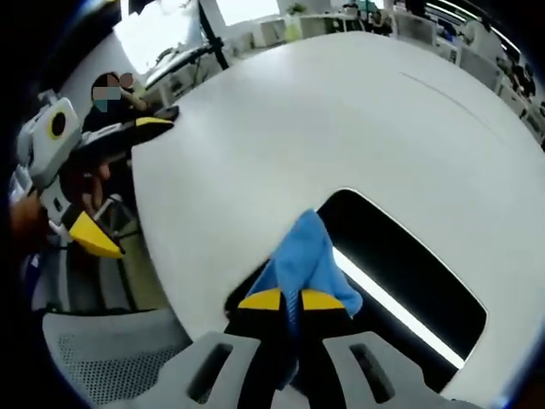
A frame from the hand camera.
[INFO] the surface at 213,244 depth (from camera): 16.5 cm
[INFO] more distant: the blue cloth seen at 305,260 or the surface at 349,123: The surface at 349,123
[INFO] which farther the surface at 318,233 vs the surface at 317,188: The surface at 317,188
[INFO] the surface at 389,193 z distance from camera: 15.0 cm
[INFO] camera depth of the surface at 423,204: 13.7 cm
[INFO] the surface at 296,208 depth from viewpoint: 16.4 cm
